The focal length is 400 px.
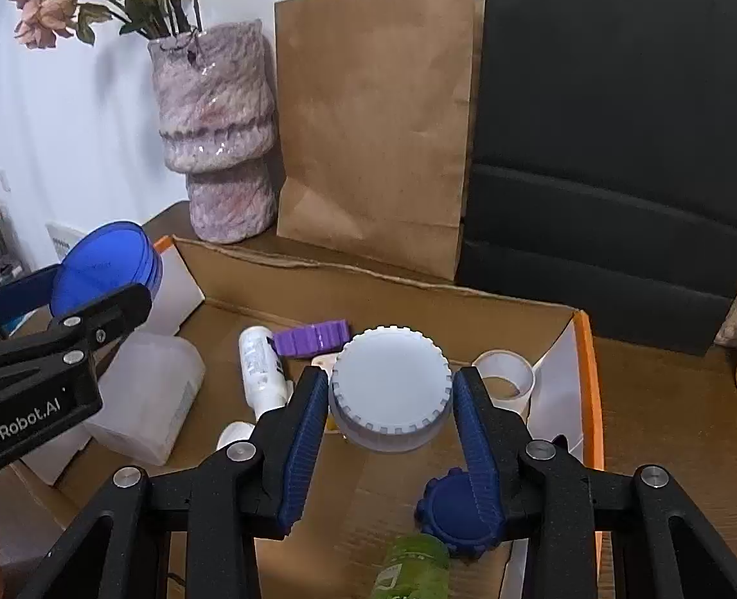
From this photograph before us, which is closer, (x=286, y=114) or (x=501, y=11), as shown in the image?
(x=501, y=11)

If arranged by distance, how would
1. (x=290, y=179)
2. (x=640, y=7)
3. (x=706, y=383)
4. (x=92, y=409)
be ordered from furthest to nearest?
(x=290, y=179), (x=706, y=383), (x=640, y=7), (x=92, y=409)

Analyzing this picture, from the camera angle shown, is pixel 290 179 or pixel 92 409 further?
pixel 290 179

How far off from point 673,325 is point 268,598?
1.168 ft

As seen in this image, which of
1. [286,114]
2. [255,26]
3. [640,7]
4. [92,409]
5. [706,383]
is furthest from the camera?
[286,114]

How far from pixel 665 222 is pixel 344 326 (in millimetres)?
250

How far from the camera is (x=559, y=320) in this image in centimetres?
23.2

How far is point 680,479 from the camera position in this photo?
0.607ft

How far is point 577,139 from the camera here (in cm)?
22.6

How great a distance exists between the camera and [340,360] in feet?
0.393

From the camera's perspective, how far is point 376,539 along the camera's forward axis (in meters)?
0.188

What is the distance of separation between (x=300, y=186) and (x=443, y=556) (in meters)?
0.366

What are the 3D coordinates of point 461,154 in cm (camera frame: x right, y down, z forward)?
(7.7, -12.1, 30.8)

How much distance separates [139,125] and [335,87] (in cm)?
40.2

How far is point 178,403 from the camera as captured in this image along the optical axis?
0.760 feet

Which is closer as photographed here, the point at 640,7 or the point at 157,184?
the point at 640,7

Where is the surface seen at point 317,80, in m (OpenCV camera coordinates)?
(-0.050, -0.204, 0.327)

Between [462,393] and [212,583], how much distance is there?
0.082m

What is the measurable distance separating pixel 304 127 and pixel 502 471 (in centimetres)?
36.6

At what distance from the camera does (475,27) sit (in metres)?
0.255

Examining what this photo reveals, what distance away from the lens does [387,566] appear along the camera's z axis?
144 mm

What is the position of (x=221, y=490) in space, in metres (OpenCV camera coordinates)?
(-0.028, 0.037, 0.065)

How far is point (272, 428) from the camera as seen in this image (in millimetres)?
89
